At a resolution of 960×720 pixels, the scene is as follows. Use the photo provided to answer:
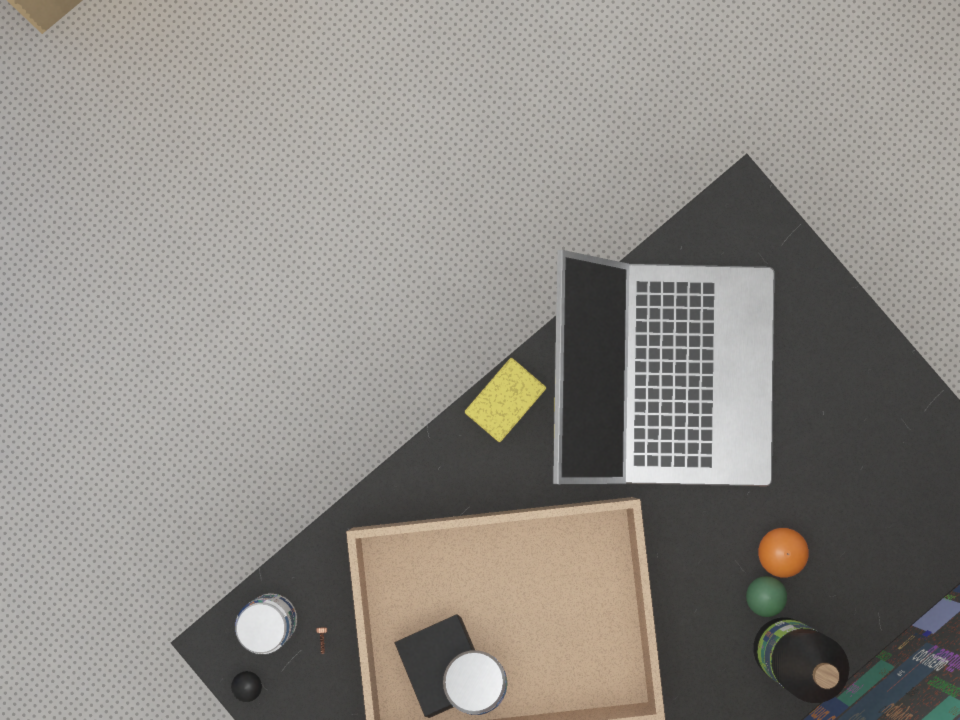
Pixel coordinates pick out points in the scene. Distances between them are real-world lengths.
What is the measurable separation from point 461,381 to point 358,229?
1.085 ft

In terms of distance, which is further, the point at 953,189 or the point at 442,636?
the point at 953,189

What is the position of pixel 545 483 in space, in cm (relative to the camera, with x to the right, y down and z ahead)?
(9.3, 17.6, 254.6)

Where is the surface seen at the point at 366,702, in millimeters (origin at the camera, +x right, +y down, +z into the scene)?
(-153, 462, 2411)

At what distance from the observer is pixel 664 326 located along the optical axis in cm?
254.4

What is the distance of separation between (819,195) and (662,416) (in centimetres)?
86.0

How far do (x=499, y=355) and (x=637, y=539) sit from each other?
0.846 metres

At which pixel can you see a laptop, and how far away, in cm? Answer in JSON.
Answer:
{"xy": [663, 373], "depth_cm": 254.2}

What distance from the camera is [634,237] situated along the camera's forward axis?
322.1 cm

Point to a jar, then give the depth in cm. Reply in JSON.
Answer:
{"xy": [266, 623], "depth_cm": 240.8}

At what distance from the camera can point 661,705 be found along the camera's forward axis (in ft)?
7.912

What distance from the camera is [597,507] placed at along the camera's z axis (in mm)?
2425

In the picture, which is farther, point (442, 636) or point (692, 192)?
point (692, 192)

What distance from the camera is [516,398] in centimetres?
252.0

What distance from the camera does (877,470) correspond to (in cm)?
254.7

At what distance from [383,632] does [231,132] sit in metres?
1.104

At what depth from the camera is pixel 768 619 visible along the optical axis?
2537 mm

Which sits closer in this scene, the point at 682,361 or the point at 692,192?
the point at 682,361

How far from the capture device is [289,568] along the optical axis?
2.539m
